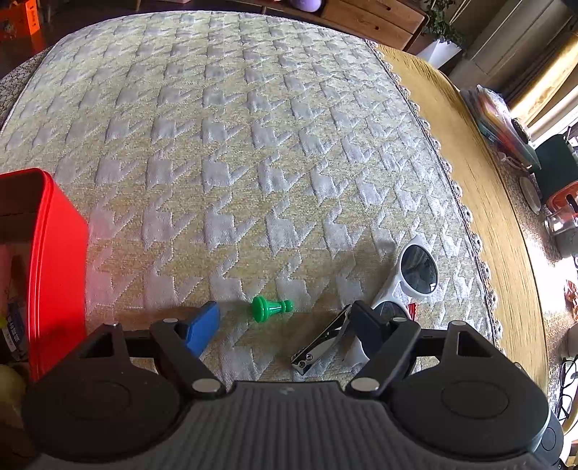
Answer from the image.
the spot at <135, 48> distance from viewpoint (cm): 22.3
the spot at <376, 284> distance from viewpoint (cm): 19.8
the spot at <258, 343> distance from viewpoint (cm): 16.0
the spot at <160, 181> distance from viewpoint (cm): 18.0
the spot at <259, 285> distance from viewpoint (cm): 17.4
the spot at <161, 318> distance from viewpoint (cm): 14.9
dist the spot at <258, 343> to the spot at <376, 284> (cm): 9.9
lens-to-spot at <167, 166> distance (cm): 18.6
